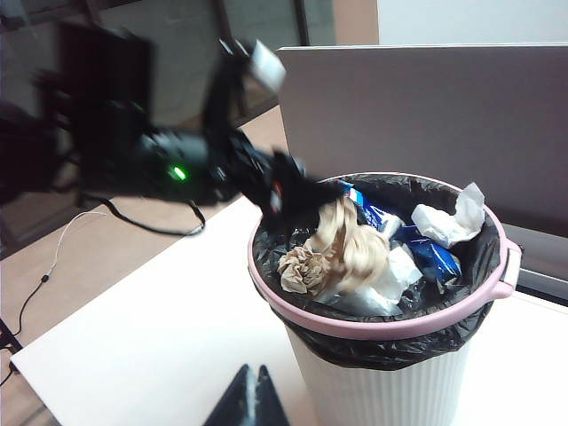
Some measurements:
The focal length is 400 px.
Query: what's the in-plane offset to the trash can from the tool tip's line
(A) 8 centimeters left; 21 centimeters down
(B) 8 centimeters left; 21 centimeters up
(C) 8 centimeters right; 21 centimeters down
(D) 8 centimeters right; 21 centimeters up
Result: C
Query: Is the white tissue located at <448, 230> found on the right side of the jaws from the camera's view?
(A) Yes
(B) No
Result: A
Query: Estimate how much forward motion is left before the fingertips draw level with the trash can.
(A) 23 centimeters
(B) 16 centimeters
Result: B
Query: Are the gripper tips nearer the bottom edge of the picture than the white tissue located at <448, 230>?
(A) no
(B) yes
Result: B
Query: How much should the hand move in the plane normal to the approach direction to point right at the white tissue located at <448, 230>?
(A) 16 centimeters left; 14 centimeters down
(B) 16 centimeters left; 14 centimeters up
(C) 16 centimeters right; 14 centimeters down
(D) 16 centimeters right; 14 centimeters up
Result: C
